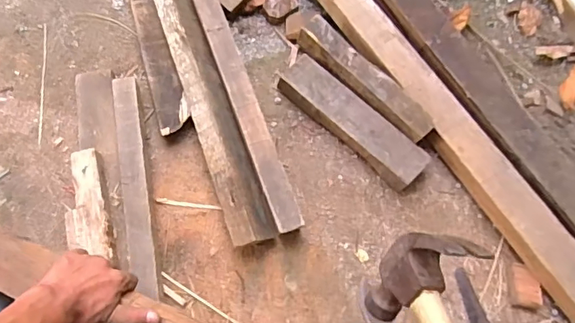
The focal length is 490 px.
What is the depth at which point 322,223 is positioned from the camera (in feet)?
2.541

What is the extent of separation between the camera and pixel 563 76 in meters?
0.902

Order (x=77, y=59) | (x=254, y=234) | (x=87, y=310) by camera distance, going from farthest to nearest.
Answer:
(x=77, y=59)
(x=254, y=234)
(x=87, y=310)

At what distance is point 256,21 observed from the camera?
2.946 ft

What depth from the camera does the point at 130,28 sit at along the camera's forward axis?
818 mm

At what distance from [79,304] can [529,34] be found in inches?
32.83

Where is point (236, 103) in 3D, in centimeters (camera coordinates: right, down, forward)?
(-8.0, -8.9, 73.9)

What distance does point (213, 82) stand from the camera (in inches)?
29.92

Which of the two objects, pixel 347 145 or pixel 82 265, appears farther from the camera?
pixel 347 145

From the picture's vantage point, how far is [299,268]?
747mm

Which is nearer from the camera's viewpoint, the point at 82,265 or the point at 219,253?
the point at 82,265

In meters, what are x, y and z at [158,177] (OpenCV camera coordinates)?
(-0.204, 0.025, 0.751)

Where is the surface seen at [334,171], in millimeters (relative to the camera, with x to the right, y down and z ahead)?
(66, 15, 799)

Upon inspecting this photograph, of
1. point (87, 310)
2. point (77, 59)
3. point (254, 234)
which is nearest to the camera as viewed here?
point (87, 310)

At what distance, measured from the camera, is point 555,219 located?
2.545 ft

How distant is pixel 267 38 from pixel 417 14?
25.1cm

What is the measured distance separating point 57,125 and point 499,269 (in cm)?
70.5

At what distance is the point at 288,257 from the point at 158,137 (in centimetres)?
27.6

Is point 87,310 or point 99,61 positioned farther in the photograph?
point 99,61

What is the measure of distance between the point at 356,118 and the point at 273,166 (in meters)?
0.160

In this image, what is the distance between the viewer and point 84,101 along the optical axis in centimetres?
72.3

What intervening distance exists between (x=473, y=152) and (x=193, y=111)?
1.361ft

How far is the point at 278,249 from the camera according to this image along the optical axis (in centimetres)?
74.9
